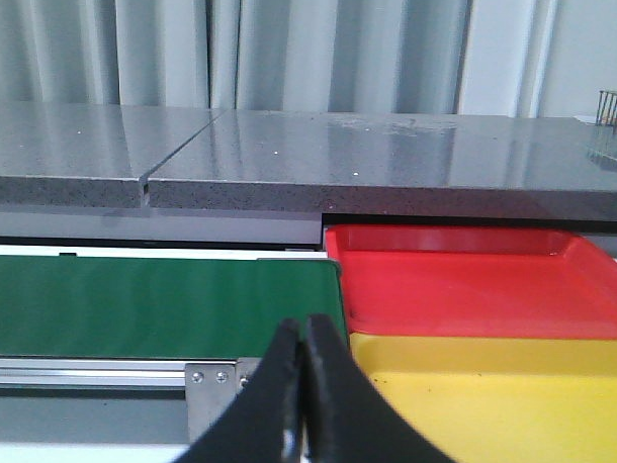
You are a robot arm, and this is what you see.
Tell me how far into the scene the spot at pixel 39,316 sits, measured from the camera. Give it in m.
0.368
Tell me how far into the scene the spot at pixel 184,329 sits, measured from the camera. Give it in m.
0.359
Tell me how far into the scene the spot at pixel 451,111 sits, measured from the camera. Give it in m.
1.230
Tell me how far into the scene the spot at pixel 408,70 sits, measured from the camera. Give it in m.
1.216
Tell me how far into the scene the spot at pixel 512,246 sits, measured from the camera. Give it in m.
0.645
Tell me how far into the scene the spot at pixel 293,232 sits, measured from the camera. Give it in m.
0.655
